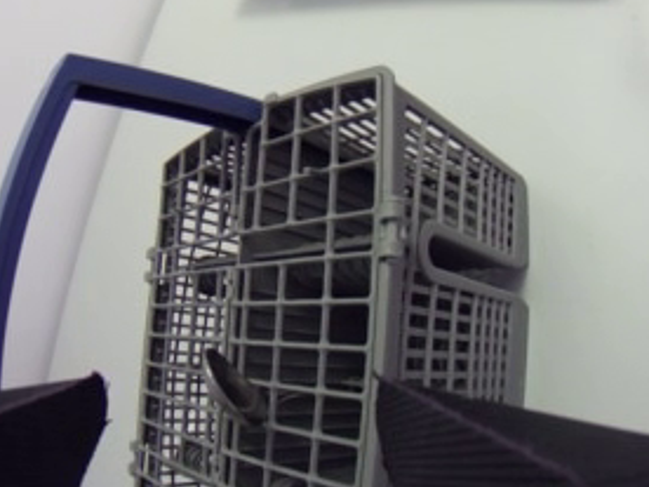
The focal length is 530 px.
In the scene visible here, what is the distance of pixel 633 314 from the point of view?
0.203 m

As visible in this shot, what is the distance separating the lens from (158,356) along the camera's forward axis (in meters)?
0.237

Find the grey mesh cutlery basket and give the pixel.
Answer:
(332,337)

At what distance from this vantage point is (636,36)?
0.714 feet

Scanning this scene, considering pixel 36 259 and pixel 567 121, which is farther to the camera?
pixel 36 259

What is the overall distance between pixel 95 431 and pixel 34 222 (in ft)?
2.152

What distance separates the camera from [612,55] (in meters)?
0.226

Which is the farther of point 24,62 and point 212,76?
point 24,62

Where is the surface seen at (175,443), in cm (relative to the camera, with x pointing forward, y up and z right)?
(21.5, -8.8, -6.4)

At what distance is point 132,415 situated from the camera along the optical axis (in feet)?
1.613

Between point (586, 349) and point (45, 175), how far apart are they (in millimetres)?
663

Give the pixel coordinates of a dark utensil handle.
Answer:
(233, 384)

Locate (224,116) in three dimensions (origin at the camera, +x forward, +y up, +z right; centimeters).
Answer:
(20.2, 5.0, -3.9)

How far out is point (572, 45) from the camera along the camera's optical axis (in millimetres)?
243

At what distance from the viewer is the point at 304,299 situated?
0.176 metres

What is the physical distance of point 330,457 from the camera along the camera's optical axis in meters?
0.160

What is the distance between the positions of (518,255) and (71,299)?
2.049ft

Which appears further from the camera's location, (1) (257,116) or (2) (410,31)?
(2) (410,31)

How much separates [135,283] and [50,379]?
30.2 centimetres
